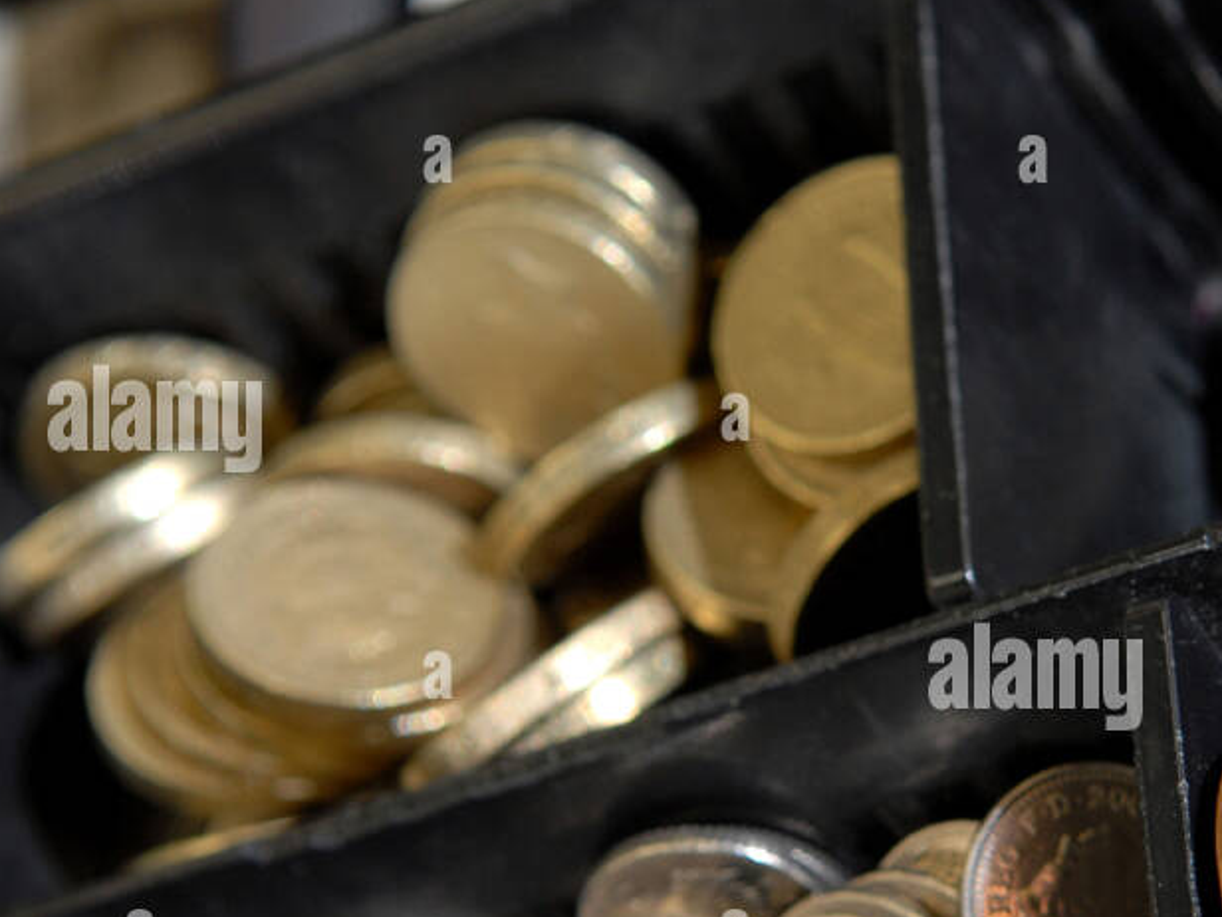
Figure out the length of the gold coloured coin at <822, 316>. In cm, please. It comes to about 2.0 cm.
